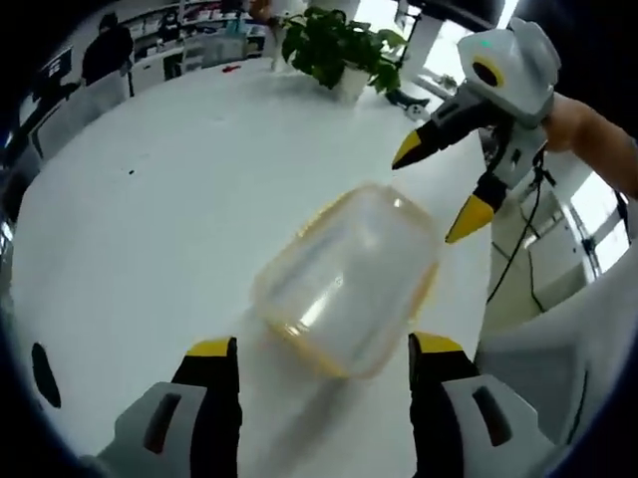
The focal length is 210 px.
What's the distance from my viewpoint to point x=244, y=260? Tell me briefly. Seen from the camera, point x=244, y=260 lies at a depth of 0.214 m.
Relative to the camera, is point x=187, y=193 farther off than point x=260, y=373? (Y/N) Y.
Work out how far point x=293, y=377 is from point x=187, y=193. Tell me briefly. Going straight from point x=293, y=377 to point x=187, y=193 covers 0.259 m.
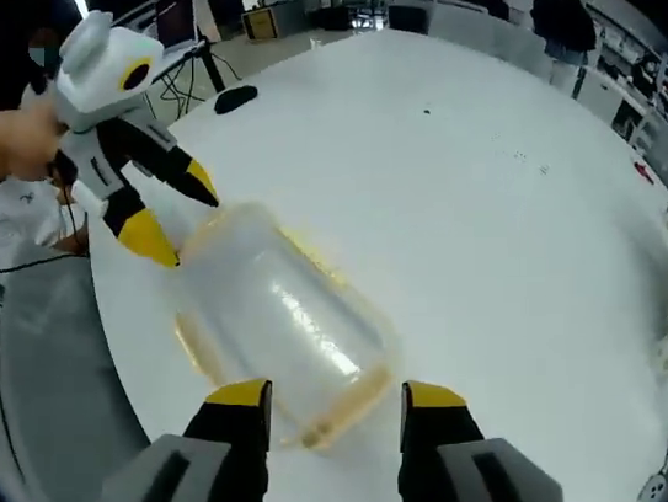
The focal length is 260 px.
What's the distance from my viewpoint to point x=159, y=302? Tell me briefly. Seen from the camera, point x=159, y=302 lies at a depth of 0.254 m.
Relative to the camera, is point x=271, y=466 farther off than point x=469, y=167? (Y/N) N.
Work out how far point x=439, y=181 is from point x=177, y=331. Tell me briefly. Going straight from point x=439, y=181 to point x=177, y=331 covers 0.345 m.
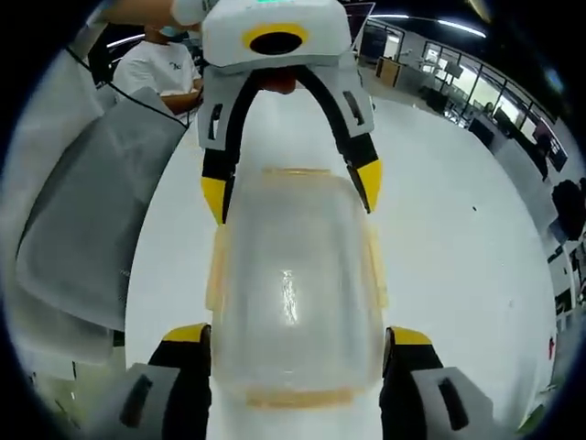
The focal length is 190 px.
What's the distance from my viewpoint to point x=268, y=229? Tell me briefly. Seen from the camera, point x=268, y=229 lies at a depth of 0.188 m.
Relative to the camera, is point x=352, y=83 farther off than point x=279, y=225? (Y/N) N.
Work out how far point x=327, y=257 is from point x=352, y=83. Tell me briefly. Going straight from point x=327, y=257 to point x=352, y=83 covers 0.146 m.
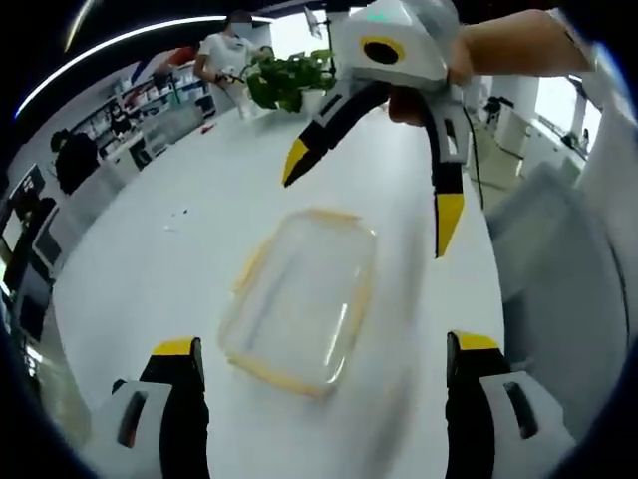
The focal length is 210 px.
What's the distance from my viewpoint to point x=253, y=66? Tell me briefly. Seen from the camera, point x=253, y=66 lies at a depth of 0.532 m.
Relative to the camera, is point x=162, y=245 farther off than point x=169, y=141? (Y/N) N.
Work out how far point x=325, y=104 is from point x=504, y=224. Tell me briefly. Going straight from point x=325, y=104 to point x=504, y=224 covers 0.365 m.
